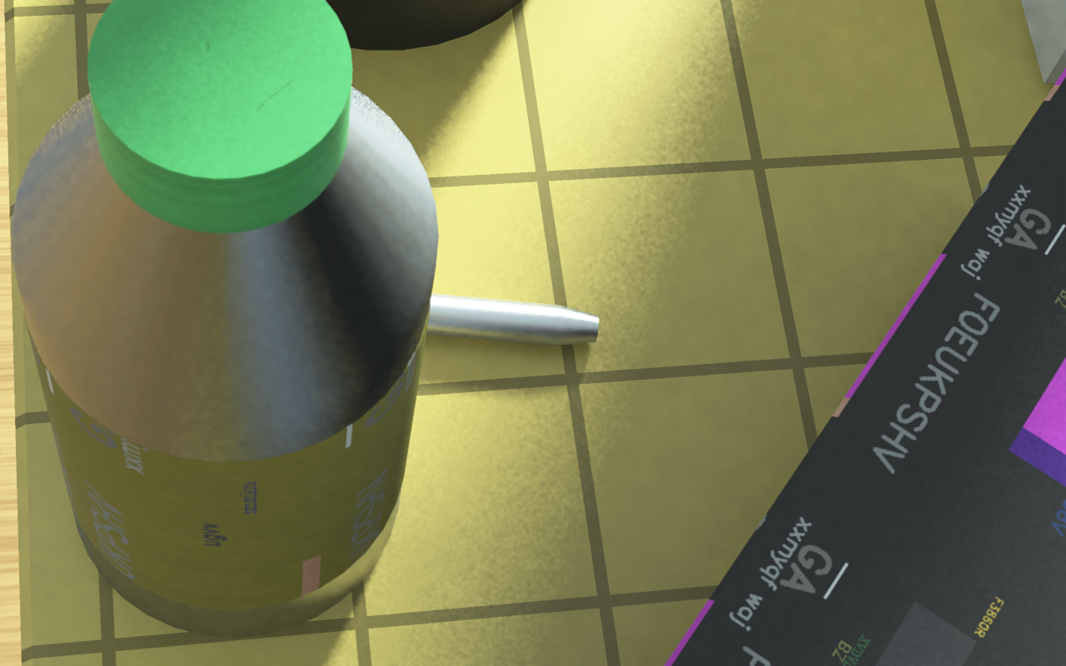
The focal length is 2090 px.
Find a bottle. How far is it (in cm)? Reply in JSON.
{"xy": [227, 310], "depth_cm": 25.4}
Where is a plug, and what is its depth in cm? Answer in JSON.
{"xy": [510, 320], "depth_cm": 36.8}
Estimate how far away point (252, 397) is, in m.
0.262
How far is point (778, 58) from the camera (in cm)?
40.6
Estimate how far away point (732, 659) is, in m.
0.286
